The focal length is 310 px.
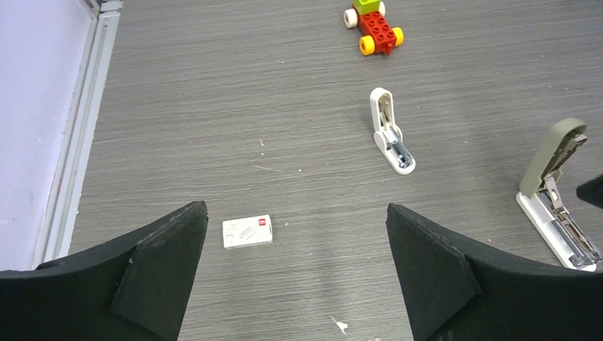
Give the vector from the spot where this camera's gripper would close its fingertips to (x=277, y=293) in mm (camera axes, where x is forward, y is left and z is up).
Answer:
(192, 23, -118)

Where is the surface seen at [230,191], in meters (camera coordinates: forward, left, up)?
(0.393, 0.090, -0.026)

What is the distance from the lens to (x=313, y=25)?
503 millimetres

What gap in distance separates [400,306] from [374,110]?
0.225 meters

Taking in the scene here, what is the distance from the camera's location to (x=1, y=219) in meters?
0.376

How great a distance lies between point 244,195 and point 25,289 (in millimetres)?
340

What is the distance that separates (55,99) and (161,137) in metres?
0.212

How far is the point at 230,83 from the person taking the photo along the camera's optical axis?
463 millimetres

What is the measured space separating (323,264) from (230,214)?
0.423 ft

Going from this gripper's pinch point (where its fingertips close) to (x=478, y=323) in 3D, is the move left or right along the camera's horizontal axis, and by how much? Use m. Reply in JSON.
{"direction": "right", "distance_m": 0.046}

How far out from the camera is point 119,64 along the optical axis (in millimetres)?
490

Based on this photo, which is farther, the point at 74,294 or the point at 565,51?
the point at 565,51

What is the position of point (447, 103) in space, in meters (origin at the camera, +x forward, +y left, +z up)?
(0.431, -0.206, 0.096)

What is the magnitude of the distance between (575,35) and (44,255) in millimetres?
826

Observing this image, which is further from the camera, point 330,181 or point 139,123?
point 139,123

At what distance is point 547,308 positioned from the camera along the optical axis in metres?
0.054

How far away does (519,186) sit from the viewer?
376mm

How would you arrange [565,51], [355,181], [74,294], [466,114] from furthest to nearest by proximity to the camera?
[565,51]
[466,114]
[355,181]
[74,294]

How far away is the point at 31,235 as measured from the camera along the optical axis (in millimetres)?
412

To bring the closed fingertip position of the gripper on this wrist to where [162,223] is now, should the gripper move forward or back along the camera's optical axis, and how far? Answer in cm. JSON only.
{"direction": "back", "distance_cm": 3.9}

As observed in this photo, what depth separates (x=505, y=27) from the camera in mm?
484

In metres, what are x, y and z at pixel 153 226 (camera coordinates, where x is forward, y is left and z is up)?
(0.107, 0.052, -0.020)

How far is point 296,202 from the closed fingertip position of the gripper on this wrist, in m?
0.234

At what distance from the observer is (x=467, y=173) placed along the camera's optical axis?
1.272ft

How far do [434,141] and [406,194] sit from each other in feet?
0.287

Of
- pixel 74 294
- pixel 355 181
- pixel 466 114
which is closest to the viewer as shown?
pixel 74 294

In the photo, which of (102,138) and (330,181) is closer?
(330,181)
